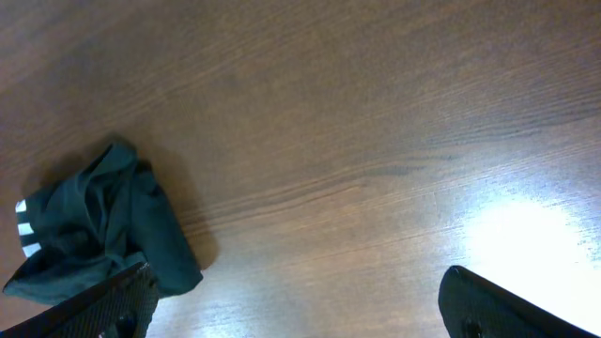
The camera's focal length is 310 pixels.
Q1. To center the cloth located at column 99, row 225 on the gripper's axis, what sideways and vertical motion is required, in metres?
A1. left: 0.249 m and down: 0.150 m

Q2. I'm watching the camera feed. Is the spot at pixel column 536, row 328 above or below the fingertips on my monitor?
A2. below

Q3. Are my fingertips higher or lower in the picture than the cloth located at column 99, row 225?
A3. lower

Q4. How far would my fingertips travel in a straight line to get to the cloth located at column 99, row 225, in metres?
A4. 0.376 m

